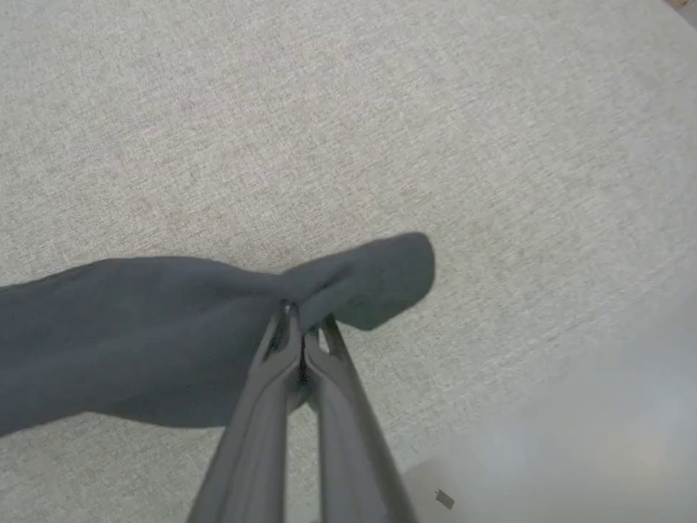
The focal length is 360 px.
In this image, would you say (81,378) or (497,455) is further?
(497,455)

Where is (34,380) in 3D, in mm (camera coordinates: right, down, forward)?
(-127, 49, 128)

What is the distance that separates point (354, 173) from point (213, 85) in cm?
8.2

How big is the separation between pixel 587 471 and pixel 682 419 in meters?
0.072

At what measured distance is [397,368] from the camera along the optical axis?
0.140 m

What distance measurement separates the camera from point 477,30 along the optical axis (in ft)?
0.607

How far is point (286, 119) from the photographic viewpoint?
0.533 feet

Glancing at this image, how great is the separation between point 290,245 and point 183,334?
0.056m

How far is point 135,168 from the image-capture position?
0.491 ft

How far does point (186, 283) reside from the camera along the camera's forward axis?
0.449 ft

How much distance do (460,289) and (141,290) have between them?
0.129m

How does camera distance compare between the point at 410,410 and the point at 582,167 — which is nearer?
the point at 410,410

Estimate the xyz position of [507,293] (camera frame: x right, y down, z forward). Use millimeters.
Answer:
(63, 13, 150)

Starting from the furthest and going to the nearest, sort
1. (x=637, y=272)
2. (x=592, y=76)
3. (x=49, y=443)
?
(x=592, y=76), (x=637, y=272), (x=49, y=443)

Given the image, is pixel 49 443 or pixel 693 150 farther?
pixel 693 150

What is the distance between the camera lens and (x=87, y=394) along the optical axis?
12.9 cm

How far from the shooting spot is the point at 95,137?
153 millimetres

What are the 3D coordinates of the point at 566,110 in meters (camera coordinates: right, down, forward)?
(0.100, -0.070, 0.175)

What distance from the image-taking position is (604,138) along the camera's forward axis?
0.173 meters

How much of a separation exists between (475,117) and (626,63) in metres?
0.086

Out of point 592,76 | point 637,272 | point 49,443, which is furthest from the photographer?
point 592,76

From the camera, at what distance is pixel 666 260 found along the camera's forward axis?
0.519ft
